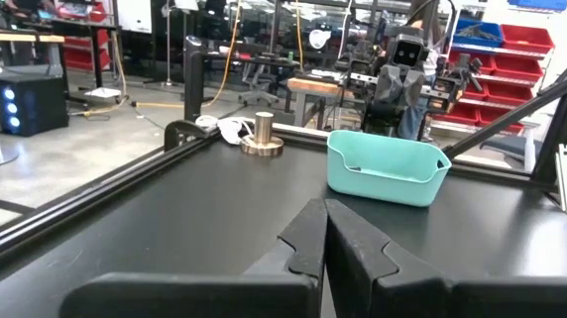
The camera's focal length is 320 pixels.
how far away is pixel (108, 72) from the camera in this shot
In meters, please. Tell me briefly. About 5.38m.
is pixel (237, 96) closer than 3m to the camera no
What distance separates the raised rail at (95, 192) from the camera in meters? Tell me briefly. 0.48m from the camera.
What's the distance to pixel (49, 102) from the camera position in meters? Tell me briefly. Roughly 3.34m.
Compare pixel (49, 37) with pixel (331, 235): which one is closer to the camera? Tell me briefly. Pretty sure it's pixel (331, 235).
